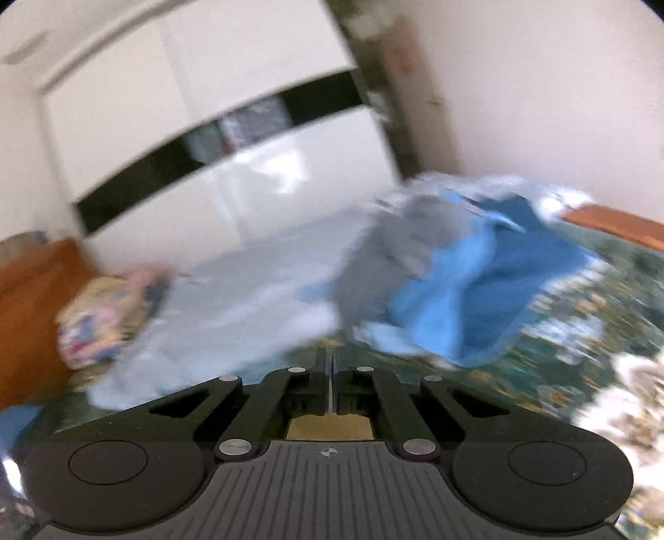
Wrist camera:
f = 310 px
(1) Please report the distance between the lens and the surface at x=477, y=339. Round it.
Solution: 42 cm
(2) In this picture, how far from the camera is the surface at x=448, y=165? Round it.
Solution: 295 cm
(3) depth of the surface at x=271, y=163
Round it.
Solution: 177 cm
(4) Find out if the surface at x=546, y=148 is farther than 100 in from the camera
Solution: no
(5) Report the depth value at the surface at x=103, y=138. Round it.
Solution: 150 cm
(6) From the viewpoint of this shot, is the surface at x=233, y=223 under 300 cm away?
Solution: yes
